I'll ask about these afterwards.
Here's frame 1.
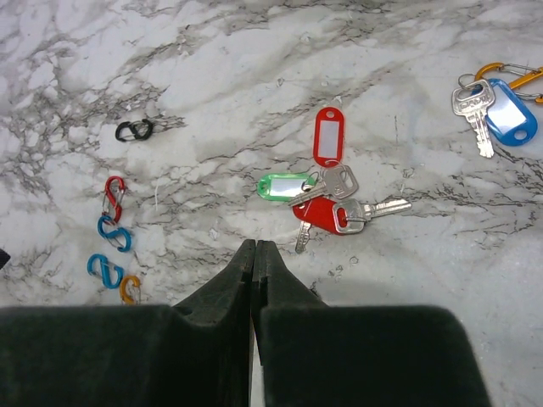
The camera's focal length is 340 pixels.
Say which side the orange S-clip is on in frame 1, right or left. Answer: right
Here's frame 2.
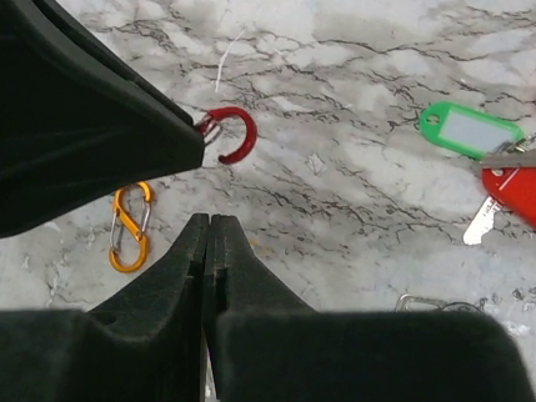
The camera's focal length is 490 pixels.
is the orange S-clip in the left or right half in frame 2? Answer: left
